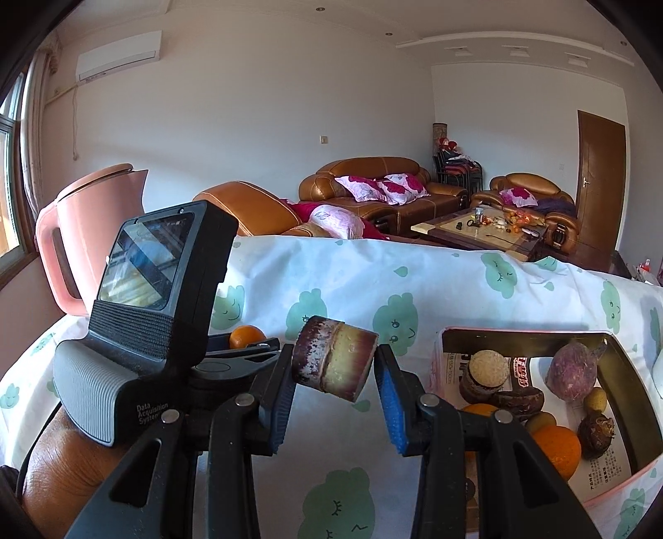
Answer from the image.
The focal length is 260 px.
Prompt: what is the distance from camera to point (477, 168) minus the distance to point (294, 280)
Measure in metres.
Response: 2.98m

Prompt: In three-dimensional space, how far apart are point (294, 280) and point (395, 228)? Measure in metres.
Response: 2.03m

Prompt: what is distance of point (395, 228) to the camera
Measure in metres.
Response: 2.17m

